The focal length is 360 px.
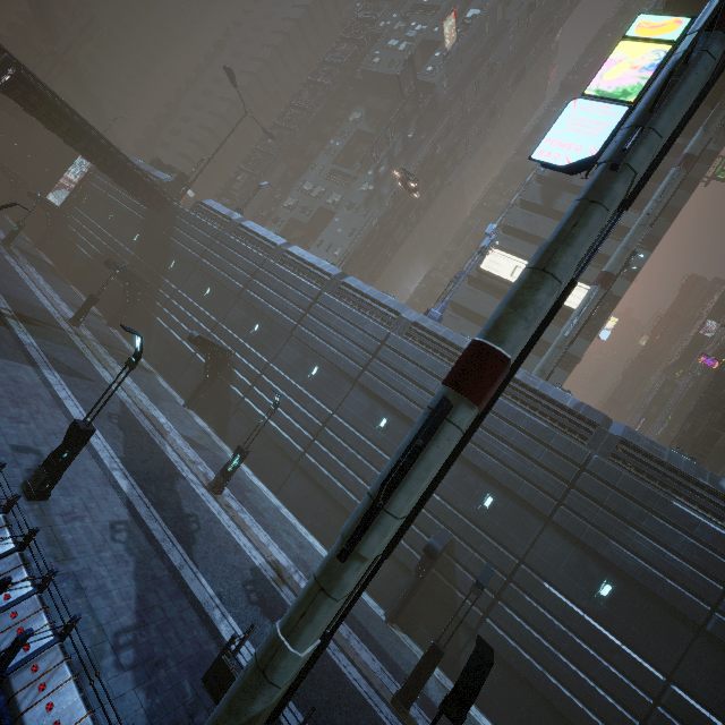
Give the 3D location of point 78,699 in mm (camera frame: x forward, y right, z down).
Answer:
(6449, -5049, 5996)

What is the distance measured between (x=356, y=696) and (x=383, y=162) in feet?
152

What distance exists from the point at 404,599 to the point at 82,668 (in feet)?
43.5

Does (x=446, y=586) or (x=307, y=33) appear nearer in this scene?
(x=446, y=586)

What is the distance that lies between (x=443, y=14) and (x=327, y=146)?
2126 cm

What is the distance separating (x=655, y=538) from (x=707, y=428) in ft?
53.1

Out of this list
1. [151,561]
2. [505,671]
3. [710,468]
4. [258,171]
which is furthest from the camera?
[258,171]

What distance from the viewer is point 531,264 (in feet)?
23.5

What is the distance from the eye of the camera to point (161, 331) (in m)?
28.7

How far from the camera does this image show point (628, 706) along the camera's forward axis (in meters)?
13.8

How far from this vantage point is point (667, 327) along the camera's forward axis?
200 feet

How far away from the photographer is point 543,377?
20938mm

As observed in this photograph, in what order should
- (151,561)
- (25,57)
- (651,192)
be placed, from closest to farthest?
(151,561) → (651,192) → (25,57)

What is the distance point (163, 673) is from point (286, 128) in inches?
2272

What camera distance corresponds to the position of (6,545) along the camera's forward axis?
319 inches

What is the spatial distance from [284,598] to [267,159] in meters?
51.1

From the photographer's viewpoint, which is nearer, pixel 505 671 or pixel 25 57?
pixel 505 671

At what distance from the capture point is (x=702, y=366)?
41062 millimetres

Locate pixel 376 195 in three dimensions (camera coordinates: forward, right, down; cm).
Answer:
(4412, 172, -2034)

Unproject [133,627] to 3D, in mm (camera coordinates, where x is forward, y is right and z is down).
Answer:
(9031, -5715, 6590)

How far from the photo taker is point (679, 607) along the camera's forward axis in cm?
1416

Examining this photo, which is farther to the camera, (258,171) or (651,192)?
(258,171)

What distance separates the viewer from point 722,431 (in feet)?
82.6
